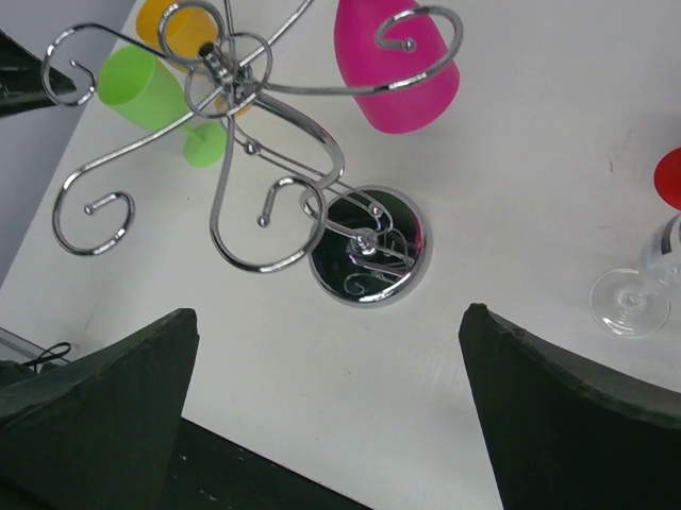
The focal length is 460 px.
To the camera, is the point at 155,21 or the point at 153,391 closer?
the point at 153,391

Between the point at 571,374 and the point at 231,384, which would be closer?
the point at 571,374

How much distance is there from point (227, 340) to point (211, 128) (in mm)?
315

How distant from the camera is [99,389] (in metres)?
0.085

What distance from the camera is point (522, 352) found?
103 millimetres

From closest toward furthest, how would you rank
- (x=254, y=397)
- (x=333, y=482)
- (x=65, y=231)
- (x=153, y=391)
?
(x=153, y=391) < (x=333, y=482) < (x=254, y=397) < (x=65, y=231)

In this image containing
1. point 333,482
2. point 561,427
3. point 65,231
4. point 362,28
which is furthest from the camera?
point 65,231

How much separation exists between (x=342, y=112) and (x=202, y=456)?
18.49 inches

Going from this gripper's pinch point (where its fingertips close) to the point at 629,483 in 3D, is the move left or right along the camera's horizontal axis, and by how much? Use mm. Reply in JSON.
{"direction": "right", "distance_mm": 46}

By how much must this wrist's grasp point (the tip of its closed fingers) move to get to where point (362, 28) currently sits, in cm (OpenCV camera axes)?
(1.8, -17.2, 15.9)

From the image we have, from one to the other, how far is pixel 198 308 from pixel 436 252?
31.5 cm

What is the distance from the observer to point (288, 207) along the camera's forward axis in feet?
1.970

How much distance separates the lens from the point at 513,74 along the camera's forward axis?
555 mm

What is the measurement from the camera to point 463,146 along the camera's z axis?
54.9 centimetres

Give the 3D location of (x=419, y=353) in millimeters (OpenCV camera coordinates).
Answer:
(85, 106, 495)

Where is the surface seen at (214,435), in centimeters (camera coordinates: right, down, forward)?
(-15.1, 21.6, 54.2)

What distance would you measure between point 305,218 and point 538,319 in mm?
296

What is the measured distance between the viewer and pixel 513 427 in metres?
0.108

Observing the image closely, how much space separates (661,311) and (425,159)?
29.1 centimetres

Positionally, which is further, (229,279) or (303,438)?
(229,279)

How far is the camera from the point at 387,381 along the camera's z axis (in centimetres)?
49.7

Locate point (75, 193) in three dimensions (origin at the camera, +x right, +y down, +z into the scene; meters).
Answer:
(-0.434, -0.100, 0.739)

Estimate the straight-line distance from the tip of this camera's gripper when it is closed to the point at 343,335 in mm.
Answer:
386

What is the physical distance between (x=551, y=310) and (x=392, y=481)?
23.9 cm

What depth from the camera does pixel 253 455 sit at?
52.1 cm

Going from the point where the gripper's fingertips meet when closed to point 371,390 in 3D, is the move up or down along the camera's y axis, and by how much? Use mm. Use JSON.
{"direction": "down", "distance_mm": 129}

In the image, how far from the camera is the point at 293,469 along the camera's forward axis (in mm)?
501
